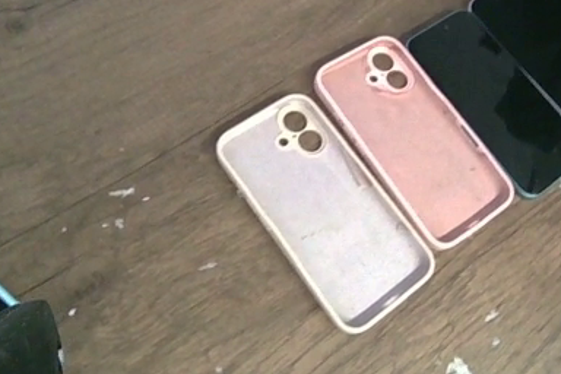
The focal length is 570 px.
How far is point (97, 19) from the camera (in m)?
0.404
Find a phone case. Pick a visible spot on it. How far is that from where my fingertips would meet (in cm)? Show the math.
Where the fingertips would meet: pixel (323, 336), depth: about 9.5 cm
Phone case: pixel (316, 196), depth: about 37.3 cm
Forward = object depth - fingertip depth = 37.3 - 9.5 = 27.8 cm
Right of the fingertips: about -0.3 cm
Down from the fingertips: about 1.0 cm
Distance = sqrt(forward^2 + right^2 + down^2) = sqrt(27.8^2 + (-0.3)^2 + 1.0^2) = 27.8 cm
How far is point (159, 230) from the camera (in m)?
0.352
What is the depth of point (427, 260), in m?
0.363
